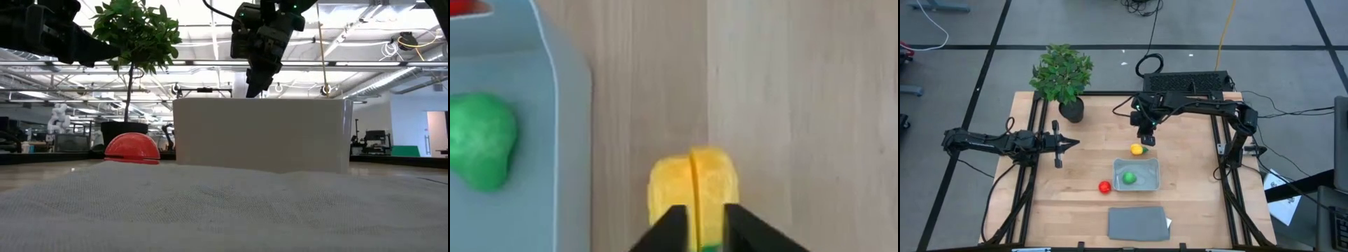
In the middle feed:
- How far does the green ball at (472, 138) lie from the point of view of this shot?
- 22.3 cm
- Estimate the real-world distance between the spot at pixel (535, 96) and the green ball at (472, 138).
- 5.4 cm
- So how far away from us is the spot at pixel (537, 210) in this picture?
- 25.7 cm
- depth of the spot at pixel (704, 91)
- 24.9 cm
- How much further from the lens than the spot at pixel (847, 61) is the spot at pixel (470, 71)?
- 4.2 cm
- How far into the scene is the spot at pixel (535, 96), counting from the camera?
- 26.6 cm
